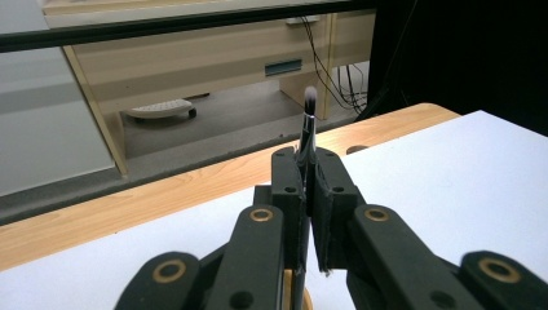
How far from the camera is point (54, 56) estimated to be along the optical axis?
3.293 ft

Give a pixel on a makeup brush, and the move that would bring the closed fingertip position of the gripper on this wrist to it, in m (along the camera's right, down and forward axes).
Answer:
[308, 122], offset (0.002, -0.018, -0.021)

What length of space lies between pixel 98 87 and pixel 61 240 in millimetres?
1048

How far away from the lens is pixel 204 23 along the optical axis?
34.97 inches

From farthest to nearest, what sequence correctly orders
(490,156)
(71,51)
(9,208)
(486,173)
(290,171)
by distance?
(9,208) > (71,51) > (490,156) > (486,173) > (290,171)

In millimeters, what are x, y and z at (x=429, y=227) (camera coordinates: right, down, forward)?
(162, 77, 292)

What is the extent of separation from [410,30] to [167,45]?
3.483 feet

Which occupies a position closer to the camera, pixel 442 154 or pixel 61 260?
pixel 61 260

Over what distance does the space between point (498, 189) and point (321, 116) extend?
4.783 ft

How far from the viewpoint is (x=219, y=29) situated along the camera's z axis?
1.231 meters

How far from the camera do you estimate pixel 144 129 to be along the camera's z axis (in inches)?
68.69

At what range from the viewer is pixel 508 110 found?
1056 millimetres

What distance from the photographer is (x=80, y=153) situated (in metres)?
1.210

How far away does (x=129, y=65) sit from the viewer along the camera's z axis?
1.168 meters

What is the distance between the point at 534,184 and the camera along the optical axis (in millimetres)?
340

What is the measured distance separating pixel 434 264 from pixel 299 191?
3.7cm

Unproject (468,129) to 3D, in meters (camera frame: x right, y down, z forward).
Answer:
(0.312, -0.040, 0.447)

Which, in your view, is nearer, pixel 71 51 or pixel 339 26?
pixel 71 51
